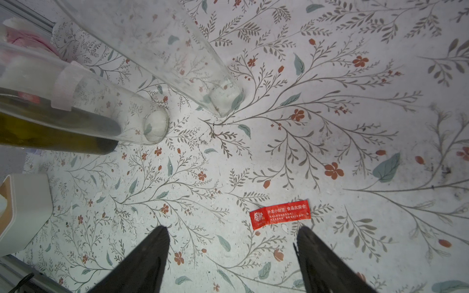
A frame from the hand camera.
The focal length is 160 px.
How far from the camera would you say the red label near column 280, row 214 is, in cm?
Around 21.2 cm.
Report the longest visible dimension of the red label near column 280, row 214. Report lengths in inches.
That's around 2.9 in.
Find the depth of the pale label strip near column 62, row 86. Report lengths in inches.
I'd say 6.9 in.
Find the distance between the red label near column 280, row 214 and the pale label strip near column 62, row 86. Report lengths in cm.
Estimated: 28.4 cm.
